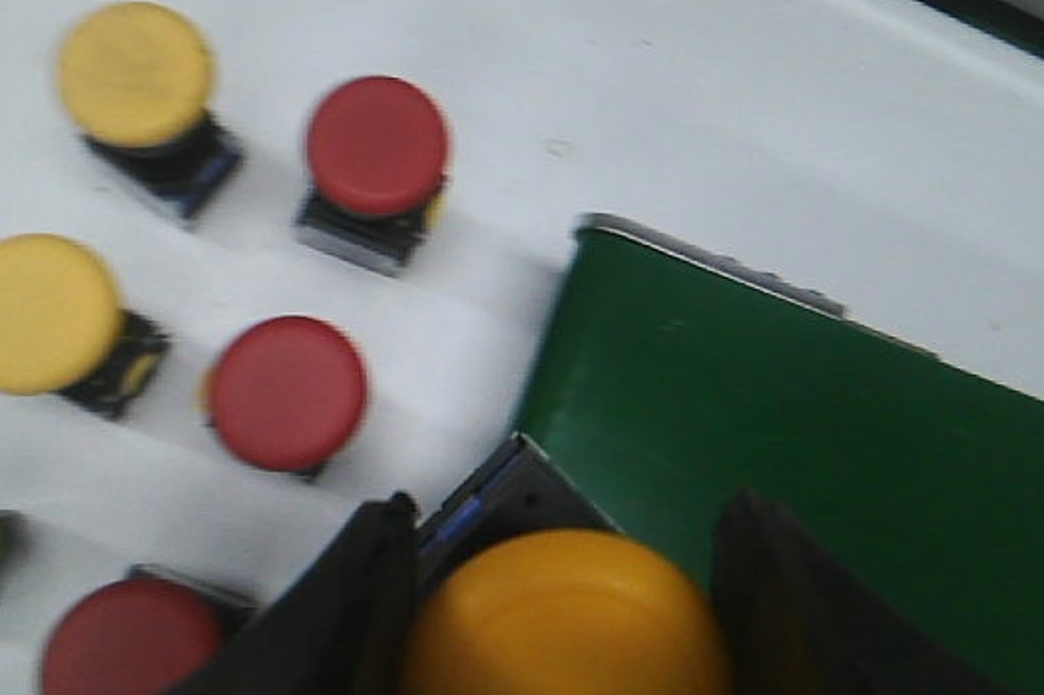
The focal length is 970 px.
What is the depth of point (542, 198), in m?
0.342
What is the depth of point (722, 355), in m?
0.270
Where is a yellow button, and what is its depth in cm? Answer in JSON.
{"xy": [32, 309], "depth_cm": 22.9}
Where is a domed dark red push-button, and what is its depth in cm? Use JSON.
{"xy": [138, 636], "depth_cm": 22.2}
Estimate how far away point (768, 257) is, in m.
0.357
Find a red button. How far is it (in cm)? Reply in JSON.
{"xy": [377, 134], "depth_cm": 25.6}
